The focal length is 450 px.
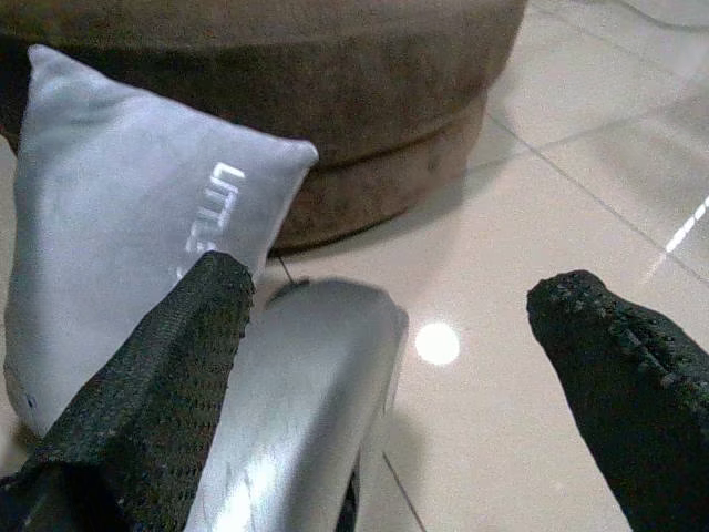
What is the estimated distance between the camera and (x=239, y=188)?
1.210 ft

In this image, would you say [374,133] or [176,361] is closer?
[176,361]

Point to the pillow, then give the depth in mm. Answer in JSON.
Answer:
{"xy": [123, 255], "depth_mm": 373}

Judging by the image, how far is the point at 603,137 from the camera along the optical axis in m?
0.965

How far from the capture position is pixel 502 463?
52.4 centimetres

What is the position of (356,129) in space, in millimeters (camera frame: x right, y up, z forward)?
(3, 162, 527)

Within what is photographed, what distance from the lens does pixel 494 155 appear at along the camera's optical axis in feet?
3.022

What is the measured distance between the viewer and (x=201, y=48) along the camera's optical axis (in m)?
0.418

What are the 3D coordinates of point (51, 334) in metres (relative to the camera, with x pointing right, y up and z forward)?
(-0.269, -0.061, 0.395)

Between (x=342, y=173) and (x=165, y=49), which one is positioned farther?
(x=342, y=173)

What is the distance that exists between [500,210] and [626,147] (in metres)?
0.366

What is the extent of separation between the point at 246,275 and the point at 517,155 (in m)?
0.930

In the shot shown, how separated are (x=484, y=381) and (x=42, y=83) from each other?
583mm

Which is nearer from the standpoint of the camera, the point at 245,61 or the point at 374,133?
the point at 245,61

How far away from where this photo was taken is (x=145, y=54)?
0.416 meters

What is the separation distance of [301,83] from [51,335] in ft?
1.108

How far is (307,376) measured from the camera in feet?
0.551

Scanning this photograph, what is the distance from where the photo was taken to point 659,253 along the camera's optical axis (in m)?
0.753
